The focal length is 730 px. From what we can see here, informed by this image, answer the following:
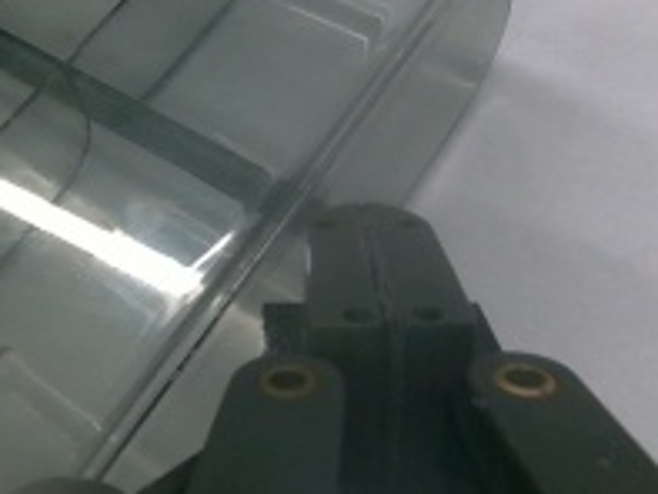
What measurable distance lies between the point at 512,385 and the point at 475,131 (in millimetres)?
85

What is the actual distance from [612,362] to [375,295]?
0.207 ft

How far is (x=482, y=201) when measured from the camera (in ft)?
0.463

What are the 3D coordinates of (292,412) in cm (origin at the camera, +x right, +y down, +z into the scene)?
(-0.3, 1.5, 6.6)

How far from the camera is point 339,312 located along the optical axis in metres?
0.079

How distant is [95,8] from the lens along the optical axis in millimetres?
171

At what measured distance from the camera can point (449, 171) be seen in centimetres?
14.2

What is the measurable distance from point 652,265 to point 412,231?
2.36 inches

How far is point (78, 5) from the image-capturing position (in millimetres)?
172

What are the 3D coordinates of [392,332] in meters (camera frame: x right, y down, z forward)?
(0.007, 0.009, 0.077)

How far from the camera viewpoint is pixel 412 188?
0.455 feet

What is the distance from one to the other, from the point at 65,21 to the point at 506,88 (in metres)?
0.104

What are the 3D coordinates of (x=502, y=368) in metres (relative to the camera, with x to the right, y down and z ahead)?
(0.017, 0.012, 0.073)

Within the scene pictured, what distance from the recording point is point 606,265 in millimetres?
134

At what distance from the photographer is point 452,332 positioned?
77mm

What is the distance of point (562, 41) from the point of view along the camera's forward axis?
15.6 cm
